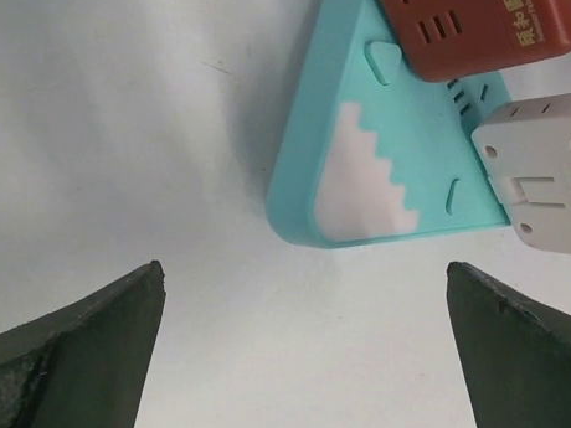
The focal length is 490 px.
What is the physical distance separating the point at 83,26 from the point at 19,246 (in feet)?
0.278

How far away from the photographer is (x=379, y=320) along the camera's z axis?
0.245 m

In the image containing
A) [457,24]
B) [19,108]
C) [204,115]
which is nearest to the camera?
[457,24]

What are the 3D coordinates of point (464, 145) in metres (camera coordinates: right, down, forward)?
(0.074, -0.028, 0.197)

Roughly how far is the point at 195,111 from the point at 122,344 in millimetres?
108

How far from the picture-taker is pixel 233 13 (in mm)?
197

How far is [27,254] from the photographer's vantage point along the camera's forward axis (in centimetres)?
18.6

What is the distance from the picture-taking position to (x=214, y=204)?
207 millimetres

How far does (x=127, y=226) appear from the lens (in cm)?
19.7

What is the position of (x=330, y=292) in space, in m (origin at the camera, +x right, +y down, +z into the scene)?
(0.022, 0.038, 0.233)

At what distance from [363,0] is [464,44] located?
0.127ft

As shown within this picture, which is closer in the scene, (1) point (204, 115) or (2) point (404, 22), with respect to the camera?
(2) point (404, 22)

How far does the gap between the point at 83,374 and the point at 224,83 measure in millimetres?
133

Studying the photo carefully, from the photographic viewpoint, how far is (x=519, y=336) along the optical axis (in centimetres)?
9.5

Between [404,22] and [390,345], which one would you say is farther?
[390,345]

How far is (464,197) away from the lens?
0.199 m

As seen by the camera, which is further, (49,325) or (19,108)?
(19,108)

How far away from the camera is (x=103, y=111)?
7.35 inches

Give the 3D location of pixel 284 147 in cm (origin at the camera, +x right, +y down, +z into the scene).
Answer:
(0.0, -2.5, 18.4)

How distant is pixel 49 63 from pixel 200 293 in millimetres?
106

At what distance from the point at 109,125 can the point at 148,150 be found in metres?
0.017

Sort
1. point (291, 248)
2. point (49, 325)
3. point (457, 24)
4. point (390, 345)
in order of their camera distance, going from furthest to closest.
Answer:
1. point (390, 345)
2. point (291, 248)
3. point (457, 24)
4. point (49, 325)

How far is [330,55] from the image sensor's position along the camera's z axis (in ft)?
0.572
